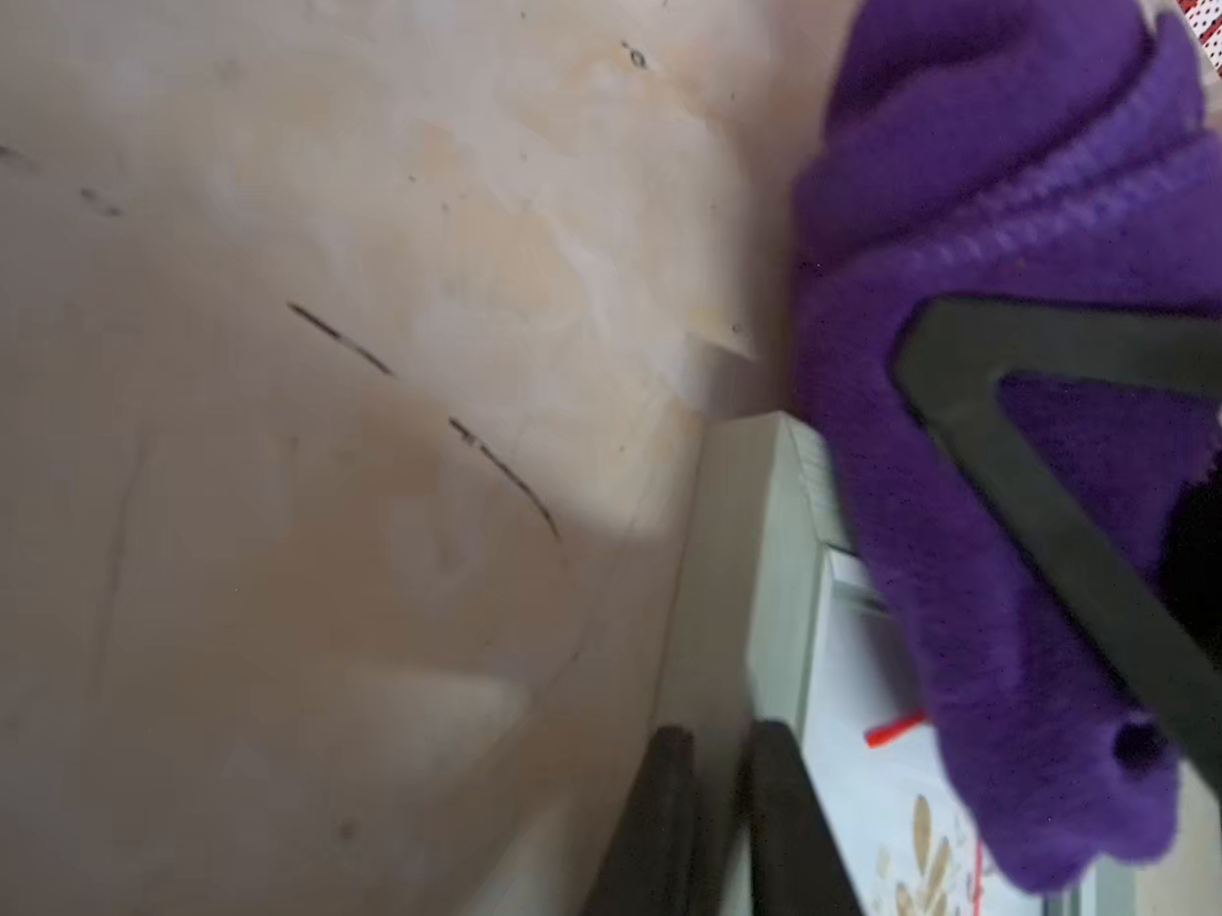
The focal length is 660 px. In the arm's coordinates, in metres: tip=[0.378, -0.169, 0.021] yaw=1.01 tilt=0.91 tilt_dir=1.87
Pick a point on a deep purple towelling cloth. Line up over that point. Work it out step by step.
Deep purple towelling cloth: at (1021, 168)
Where the gripper would land: (707, 757)
Error right in the picture: about 0.041 m
Error up in the picture: about 0.085 m
Picture right, in the arm's axes = (cos(yaw), sin(yaw)) = (cos(1.01), sin(1.01)) = (0.532, 0.847)
Picture up, in the arm's axes = (-sin(yaw), cos(yaw)) = (-0.847, 0.532)
Move = error right * picture right + error up * picture up = 0.041 * (0.532, 0.847) + 0.085 * (-0.847, 0.532) = (-0.050, 0.080) m
New position = tip + move = (0.378, -0.169) + (-0.050, 0.080) = (0.328, -0.089) m
Length of the move = sqrt((-0.050)^2 + 0.080^2) = 0.094 m
Lined up before the move (within 0.02 m)? 0.094 >= 0.02, so no
